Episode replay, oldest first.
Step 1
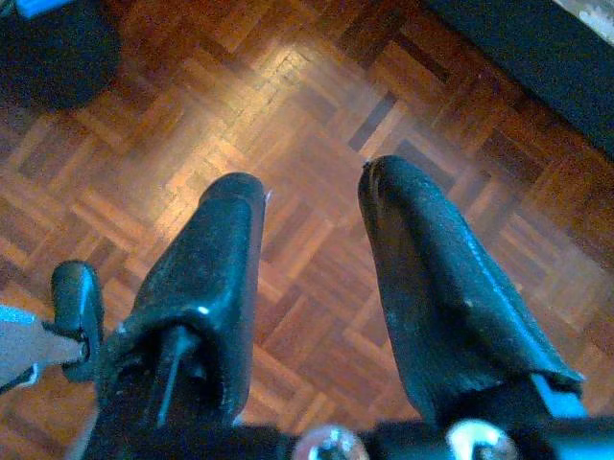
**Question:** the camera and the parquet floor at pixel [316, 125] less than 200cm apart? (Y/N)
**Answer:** Y.

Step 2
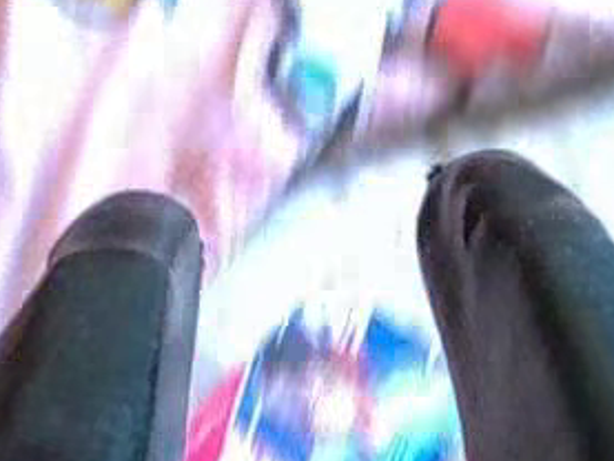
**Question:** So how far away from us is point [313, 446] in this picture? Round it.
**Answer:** Around 36cm.

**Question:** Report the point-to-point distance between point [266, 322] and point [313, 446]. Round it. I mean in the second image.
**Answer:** Around 6cm.

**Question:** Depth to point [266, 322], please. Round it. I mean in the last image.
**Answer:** Around 40cm.

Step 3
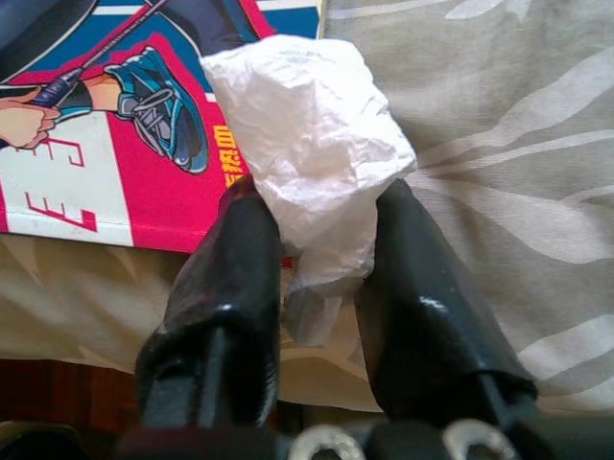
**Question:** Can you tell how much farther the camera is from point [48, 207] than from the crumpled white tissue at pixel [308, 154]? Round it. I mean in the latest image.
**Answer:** Around 6cm.

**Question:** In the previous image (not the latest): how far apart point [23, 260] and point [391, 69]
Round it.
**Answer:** Around 21cm.

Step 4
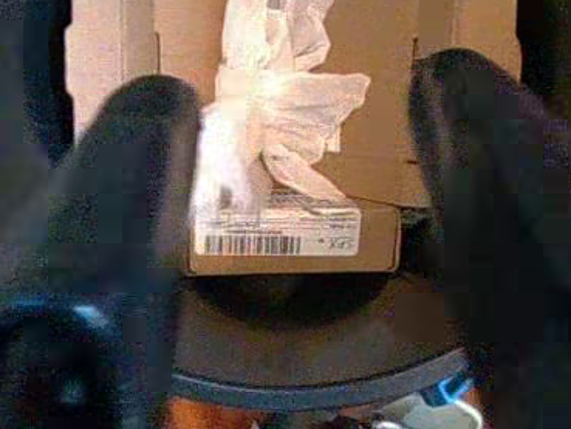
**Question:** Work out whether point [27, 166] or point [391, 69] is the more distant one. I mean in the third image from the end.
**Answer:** Point [391, 69].

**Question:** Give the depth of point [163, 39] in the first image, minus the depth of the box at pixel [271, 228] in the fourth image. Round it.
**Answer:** 30cm.

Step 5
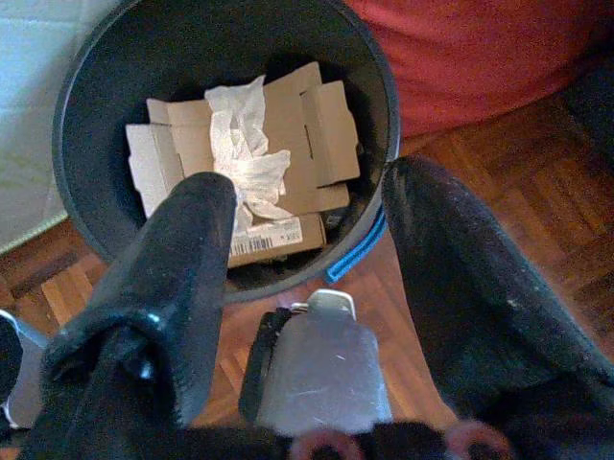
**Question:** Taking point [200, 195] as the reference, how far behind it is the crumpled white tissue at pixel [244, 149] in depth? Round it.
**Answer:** Around 37cm.

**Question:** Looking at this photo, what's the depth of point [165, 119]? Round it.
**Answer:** Around 43cm.

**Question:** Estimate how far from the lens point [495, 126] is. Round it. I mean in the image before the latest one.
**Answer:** Around 7cm.

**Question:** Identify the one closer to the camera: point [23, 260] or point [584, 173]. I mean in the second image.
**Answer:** Point [23, 260].

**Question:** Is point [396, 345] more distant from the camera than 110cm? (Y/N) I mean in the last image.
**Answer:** N.

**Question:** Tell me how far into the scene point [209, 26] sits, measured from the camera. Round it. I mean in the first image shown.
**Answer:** Around 65cm.

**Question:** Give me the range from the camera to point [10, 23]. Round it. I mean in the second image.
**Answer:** Around 41cm.

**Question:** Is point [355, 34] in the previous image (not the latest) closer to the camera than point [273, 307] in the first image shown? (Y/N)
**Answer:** Y.

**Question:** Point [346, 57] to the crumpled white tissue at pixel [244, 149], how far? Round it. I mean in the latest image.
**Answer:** Around 16cm.

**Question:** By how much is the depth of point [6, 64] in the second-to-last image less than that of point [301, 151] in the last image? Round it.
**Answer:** 12cm.

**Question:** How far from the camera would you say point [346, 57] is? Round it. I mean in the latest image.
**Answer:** Around 35cm.

